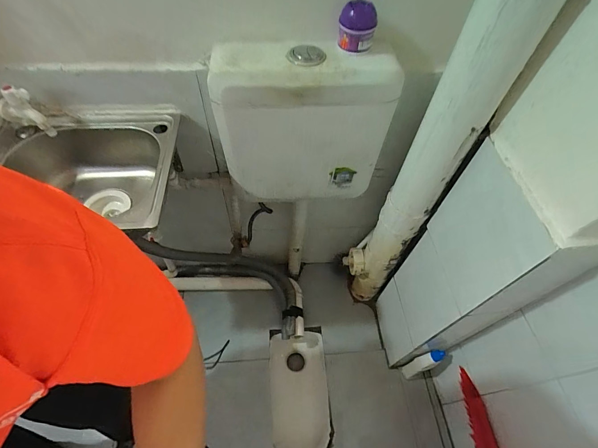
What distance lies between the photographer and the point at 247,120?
65.6 cm

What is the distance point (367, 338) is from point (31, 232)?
123.6 cm

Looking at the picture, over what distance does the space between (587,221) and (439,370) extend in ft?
2.722

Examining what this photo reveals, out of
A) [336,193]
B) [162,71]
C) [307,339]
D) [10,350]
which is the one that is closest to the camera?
[10,350]

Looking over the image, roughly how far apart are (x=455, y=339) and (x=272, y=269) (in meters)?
0.682

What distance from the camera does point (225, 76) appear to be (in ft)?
1.885

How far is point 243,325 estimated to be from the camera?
124.9 centimetres

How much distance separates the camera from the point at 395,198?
33.46 inches

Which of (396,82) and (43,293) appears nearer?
(43,293)

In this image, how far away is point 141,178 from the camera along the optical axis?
78.8 cm

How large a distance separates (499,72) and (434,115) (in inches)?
5.34

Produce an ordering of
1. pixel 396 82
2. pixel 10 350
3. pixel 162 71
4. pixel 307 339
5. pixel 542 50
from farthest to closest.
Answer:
1. pixel 307 339
2. pixel 162 71
3. pixel 396 82
4. pixel 542 50
5. pixel 10 350

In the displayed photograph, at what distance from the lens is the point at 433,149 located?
673 mm

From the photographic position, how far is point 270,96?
60.1 cm

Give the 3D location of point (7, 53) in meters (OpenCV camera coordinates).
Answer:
(-0.549, -0.321, 0.610)

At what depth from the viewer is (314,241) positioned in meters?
1.322

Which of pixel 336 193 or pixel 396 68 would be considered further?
pixel 336 193

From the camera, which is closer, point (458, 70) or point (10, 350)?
point (10, 350)

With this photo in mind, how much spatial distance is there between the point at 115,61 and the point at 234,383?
1.040 m

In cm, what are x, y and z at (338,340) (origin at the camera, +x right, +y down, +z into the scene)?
(15.3, 45.3, 125.3)

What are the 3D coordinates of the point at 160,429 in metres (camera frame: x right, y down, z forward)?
(-0.159, 0.235, 0.370)

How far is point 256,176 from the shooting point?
792 mm

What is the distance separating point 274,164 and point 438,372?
90.7cm
